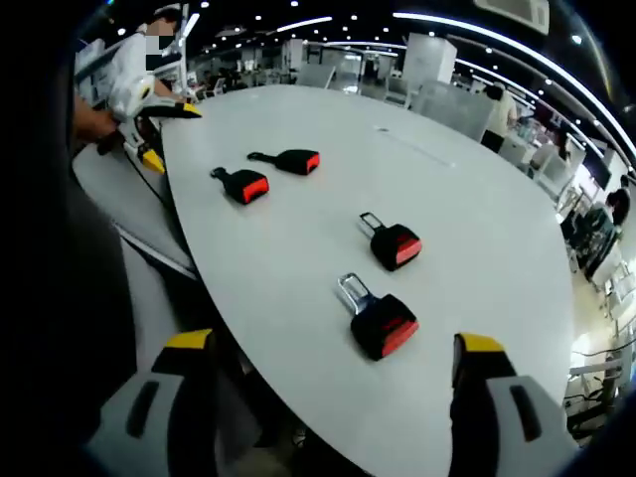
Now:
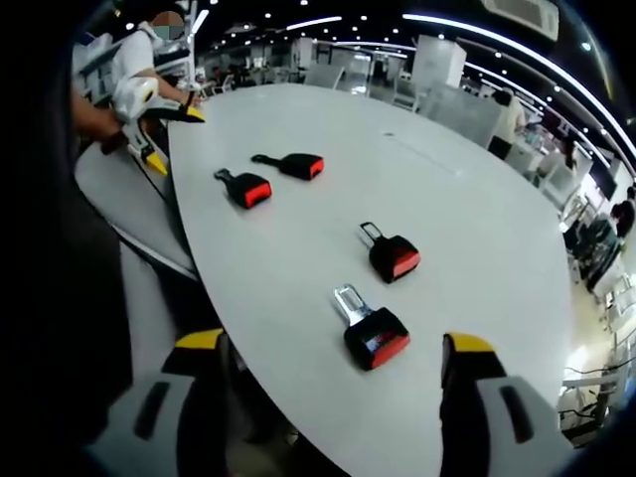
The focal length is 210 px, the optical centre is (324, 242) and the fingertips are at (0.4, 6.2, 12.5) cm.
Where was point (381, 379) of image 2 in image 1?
[390, 368]
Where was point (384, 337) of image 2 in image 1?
[392, 324]
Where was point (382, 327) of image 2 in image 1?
[389, 314]
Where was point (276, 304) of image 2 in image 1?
[280, 298]
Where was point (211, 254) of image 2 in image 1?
[210, 251]
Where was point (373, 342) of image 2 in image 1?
[381, 330]
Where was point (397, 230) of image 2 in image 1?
[396, 219]
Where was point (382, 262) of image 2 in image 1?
[383, 251]
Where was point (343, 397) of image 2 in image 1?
[353, 388]
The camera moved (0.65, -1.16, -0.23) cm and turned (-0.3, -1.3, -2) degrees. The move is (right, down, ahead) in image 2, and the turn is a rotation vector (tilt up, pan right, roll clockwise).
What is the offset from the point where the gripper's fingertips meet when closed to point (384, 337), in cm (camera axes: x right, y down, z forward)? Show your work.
Match in image 1: (392, 324)
Lens distortion: too large to triangulate
Depth by eye ≈ 16.6 cm
Right of the camera ≈ 5.2 cm
Down from the camera ≈ 8.3 cm
From the fingertips = (right, down, depth) - fingertips = (5.2, 8.3, 16.6) - (0.4, 6.2, 12.5) = (4.8, 2.1, 4.1) cm
Is that point where the fingertips would close? no
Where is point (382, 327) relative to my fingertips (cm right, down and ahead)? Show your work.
Match in image 1: (389, 314)
Lens distortion: too large to triangulate
Depth by eye ≈ 17.3 cm
Right of the camera ≈ 5.1 cm
Down from the camera ≈ 7.6 cm
From the fingertips = (right, down, depth) - fingertips = (5.1, 7.6, 17.3) - (0.4, 6.2, 12.5) = (4.7, 1.4, 4.8) cm
Is that point where the fingertips would close? no
